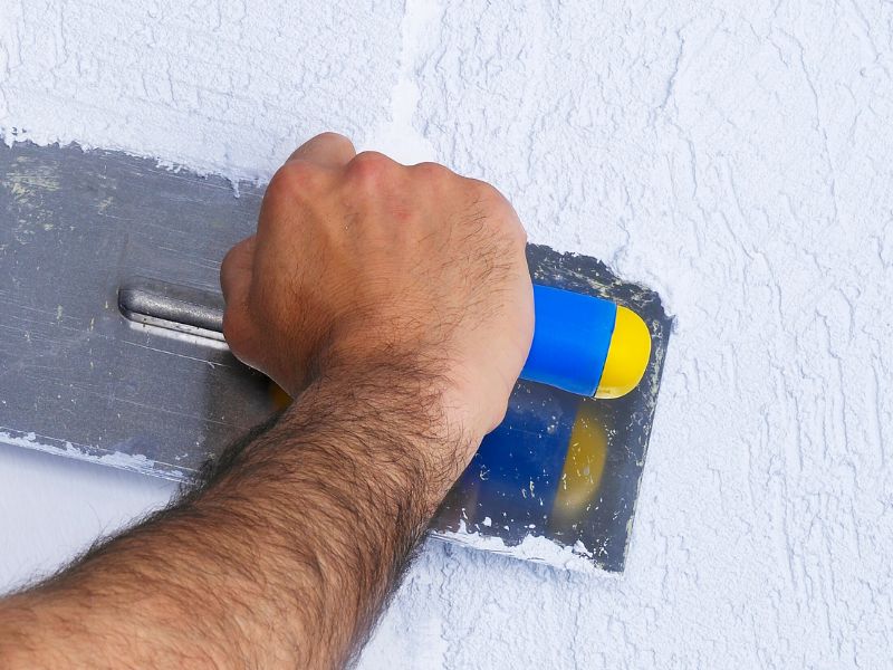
How far is the yellow handle end seen at (625,355) from me, looking through this camera?
A. 49.0 centimetres B. 91.0 centimetres

A. 49.0 centimetres

How far is the yellow handle end seen at (625,355) from the trowel handle seen at (556,348)?

2.6 centimetres

i need the depth for the trowel handle seen at (556,348)
A. 89.8 centimetres B. 26.0 centimetres C. 48.4 centimetres

C. 48.4 centimetres

whether pixel (660,160) is farther from the viewer than pixel (409,345)
A. No B. Yes

B. Yes

